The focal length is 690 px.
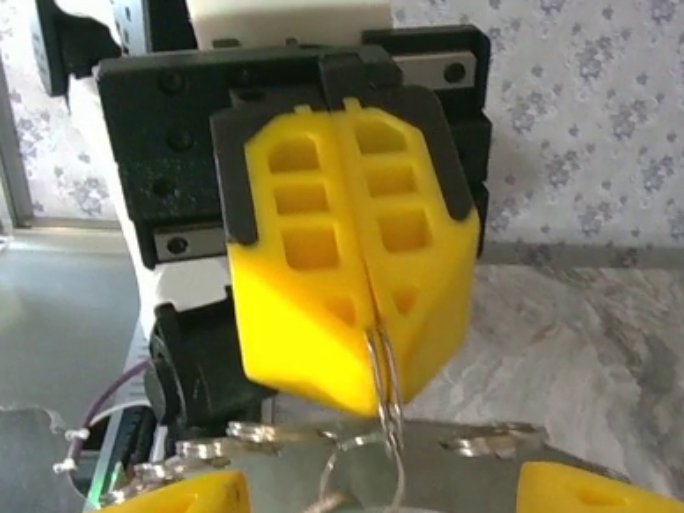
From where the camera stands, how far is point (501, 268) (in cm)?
76.4

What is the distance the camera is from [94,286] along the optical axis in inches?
27.24

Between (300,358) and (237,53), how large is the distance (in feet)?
0.262

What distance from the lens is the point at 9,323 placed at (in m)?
0.642

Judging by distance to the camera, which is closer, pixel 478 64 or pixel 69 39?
pixel 478 64

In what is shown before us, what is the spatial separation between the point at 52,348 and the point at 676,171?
0.685m

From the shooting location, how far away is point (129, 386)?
0.591 metres

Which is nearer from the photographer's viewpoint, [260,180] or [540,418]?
[260,180]

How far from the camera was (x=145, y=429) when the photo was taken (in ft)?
1.841

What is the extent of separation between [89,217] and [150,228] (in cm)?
62.6

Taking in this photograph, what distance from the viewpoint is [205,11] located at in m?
0.178

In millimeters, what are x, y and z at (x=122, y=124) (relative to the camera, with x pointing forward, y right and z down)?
(167, -52, -32)

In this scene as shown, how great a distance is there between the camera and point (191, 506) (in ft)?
0.265

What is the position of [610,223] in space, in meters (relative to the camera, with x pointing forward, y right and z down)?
(0.814, 0.325, -0.041)

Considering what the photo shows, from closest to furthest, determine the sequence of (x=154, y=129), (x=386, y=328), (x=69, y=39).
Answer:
1. (x=386, y=328)
2. (x=154, y=129)
3. (x=69, y=39)

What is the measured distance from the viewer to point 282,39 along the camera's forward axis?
0.187m

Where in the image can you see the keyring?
[386, 395]

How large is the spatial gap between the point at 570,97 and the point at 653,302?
0.239 metres
